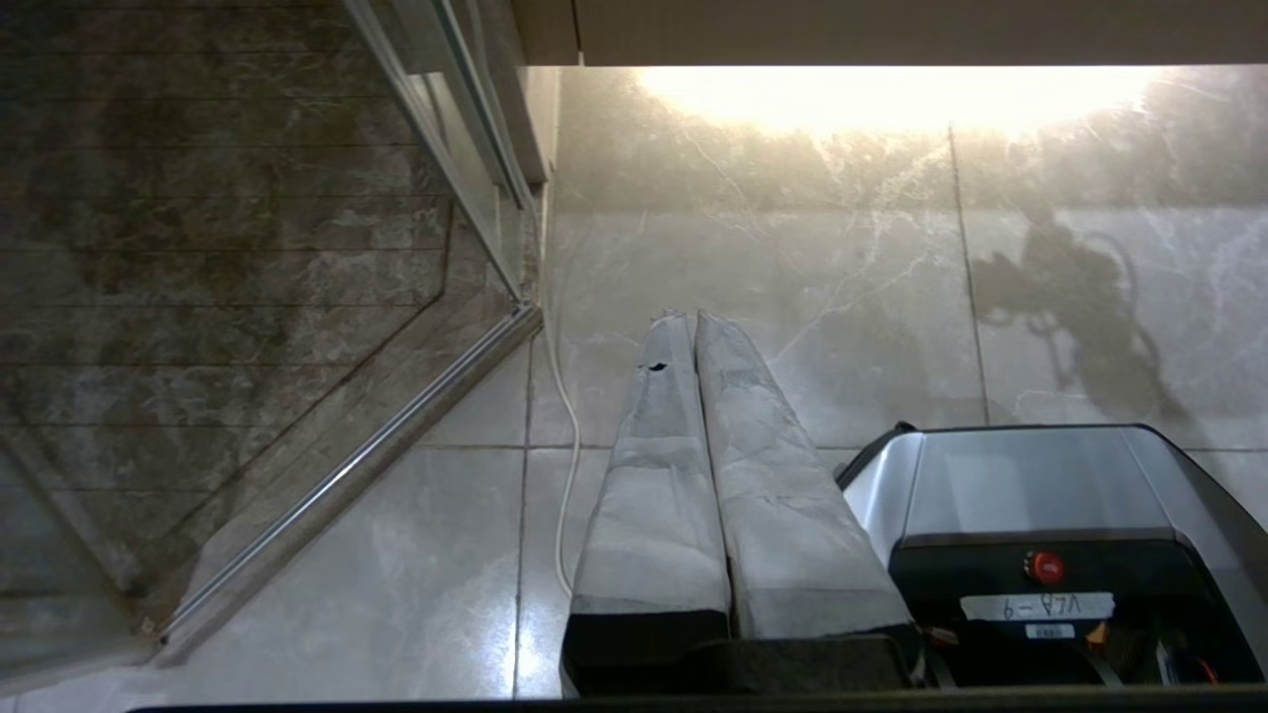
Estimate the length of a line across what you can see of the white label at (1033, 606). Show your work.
Actual size ≈ 12.7 cm
Opposite edges: (962, 608), (1113, 605)
Size in the image = √((1113 - 962)² + (608 - 605)²) = 151 px
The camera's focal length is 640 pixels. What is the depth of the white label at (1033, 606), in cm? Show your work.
Depth = focal length × actual size / size in the image = 640 × 12.7 / 151 = 53.8 cm
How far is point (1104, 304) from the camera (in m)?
0.848
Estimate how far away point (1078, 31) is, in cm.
63.8
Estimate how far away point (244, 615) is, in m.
0.765
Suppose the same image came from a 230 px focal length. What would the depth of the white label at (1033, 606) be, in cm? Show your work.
Depth = focal length × actual size / size in the image = 230 × 12.7 / 151 = 19.3 cm
